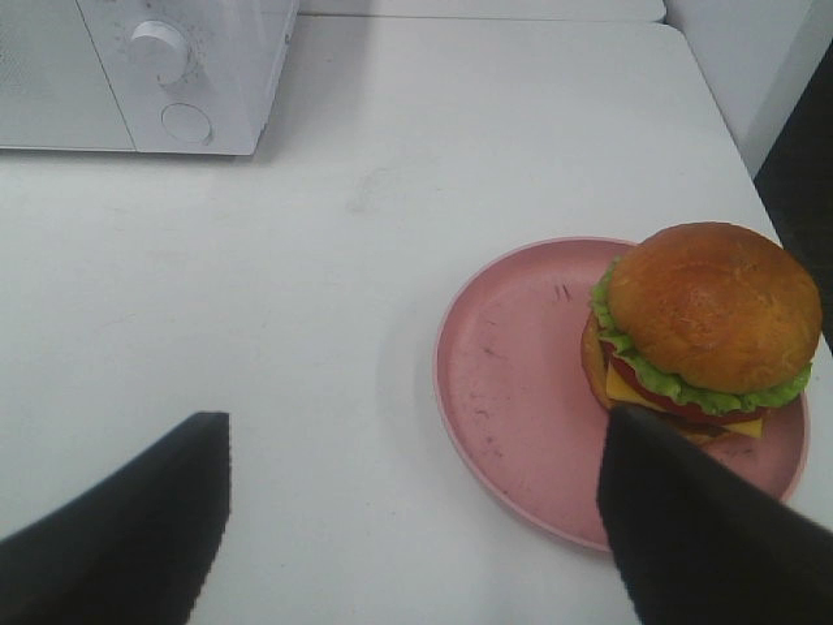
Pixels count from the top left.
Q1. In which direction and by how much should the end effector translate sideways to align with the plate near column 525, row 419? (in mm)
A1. right 69

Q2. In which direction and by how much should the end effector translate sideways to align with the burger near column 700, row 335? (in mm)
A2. right 133

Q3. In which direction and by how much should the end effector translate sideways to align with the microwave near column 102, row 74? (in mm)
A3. left 212

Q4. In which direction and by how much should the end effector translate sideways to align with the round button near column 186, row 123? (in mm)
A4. left 163

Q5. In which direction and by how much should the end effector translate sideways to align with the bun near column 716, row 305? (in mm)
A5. right 139

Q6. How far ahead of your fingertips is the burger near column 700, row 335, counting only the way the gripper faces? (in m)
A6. 0.166

